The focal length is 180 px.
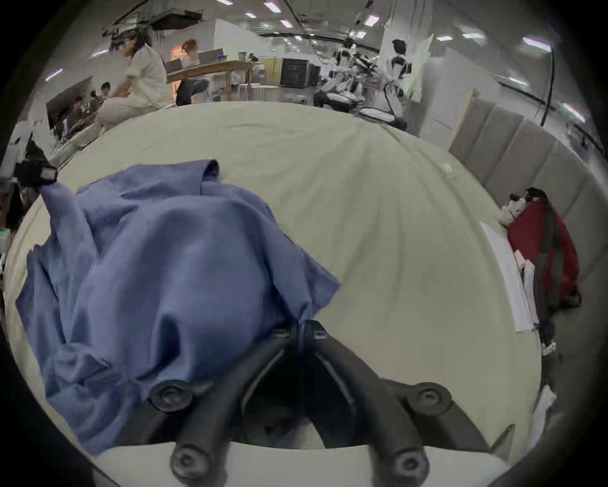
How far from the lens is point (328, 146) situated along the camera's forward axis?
1.023ft

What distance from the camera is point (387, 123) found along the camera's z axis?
1.909 metres

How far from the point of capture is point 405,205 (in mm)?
222

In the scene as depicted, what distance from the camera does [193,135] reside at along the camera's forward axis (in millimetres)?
304

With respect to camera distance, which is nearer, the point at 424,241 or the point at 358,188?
the point at 424,241

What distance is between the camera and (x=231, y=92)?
1139 mm

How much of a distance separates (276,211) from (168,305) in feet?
0.426

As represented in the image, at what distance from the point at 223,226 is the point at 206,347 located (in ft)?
0.251

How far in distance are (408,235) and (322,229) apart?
103mm

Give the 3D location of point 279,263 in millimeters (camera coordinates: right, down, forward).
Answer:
(-16, 13, 118)

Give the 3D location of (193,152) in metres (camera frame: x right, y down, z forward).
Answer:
(-0.194, -0.160, 0.251)

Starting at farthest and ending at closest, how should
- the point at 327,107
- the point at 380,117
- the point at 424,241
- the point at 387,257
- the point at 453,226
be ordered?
1. the point at 327,107
2. the point at 380,117
3. the point at 453,226
4. the point at 424,241
5. the point at 387,257

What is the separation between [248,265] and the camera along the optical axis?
0.111 m

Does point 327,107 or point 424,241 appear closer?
point 424,241

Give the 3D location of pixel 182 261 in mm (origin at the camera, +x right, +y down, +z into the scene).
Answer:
(-76, 11, 97)

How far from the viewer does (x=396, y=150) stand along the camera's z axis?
1.234 ft

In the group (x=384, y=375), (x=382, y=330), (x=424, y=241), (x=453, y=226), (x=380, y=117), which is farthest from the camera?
(x=380, y=117)

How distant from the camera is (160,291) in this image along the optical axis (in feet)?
0.297

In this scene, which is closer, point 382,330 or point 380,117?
point 382,330

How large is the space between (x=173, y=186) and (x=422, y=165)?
0.492m

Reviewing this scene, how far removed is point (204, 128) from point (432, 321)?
0.539 meters

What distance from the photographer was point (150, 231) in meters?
0.094

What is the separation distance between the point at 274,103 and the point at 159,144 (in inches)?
20.21
